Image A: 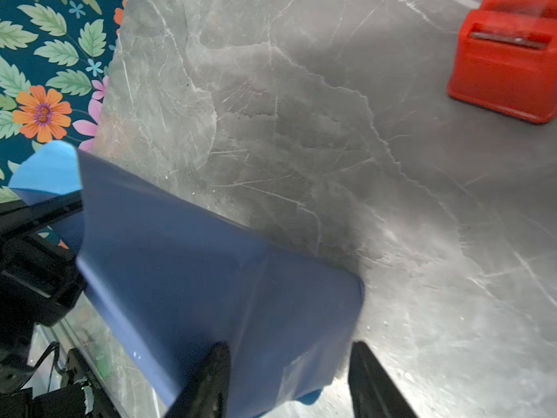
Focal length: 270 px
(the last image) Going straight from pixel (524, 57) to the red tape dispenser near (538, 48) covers 0.7 cm.
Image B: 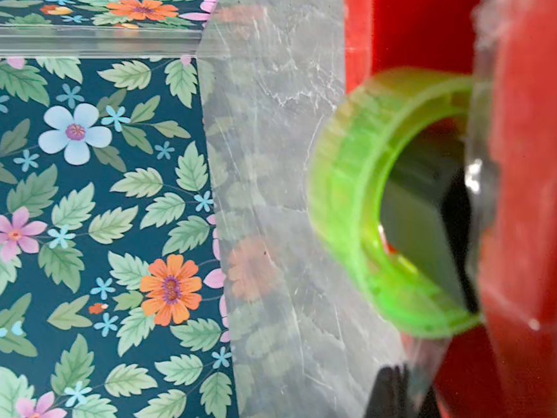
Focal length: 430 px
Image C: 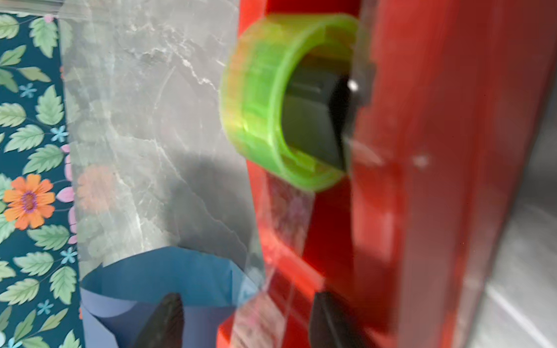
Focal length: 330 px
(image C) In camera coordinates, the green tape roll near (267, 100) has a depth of 6.8 cm.
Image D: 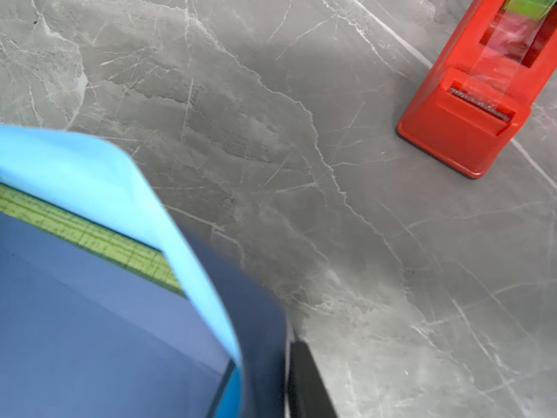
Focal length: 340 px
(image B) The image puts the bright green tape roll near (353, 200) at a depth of 6.0 cm.
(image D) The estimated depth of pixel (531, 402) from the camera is 20.7 cm.
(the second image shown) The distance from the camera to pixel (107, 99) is 78.4 cm.
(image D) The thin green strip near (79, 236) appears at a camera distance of 11.7 cm.
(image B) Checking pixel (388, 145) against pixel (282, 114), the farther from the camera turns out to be pixel (282, 114).
